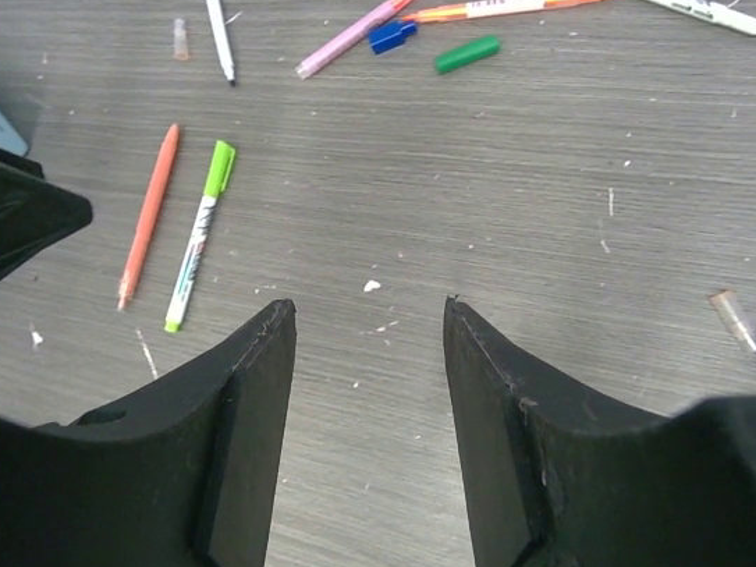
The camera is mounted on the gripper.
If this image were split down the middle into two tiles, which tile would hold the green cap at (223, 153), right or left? Left
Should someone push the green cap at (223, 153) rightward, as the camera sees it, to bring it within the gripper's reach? Yes
